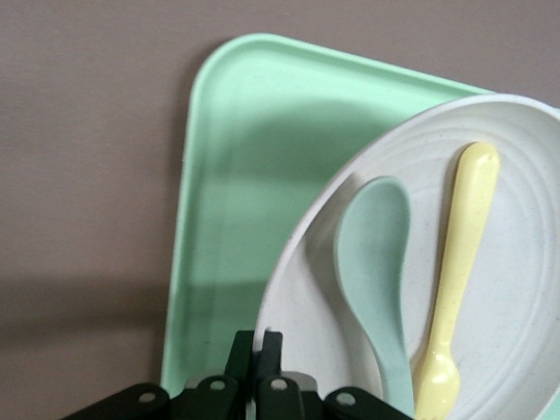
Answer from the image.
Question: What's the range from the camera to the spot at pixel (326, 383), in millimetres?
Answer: Relative to the camera, the spot at pixel (326, 383) sits at a depth of 183 millimetres.

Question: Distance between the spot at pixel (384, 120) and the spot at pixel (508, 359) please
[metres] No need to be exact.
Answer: The distance separating the spot at pixel (384, 120) and the spot at pixel (508, 359) is roughly 0.15 metres.

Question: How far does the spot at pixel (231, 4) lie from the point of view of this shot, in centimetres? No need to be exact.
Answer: Looking through the camera, the spot at pixel (231, 4) is about 18 centimetres away.

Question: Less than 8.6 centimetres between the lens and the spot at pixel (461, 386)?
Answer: no

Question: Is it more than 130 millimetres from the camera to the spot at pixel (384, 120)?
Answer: yes

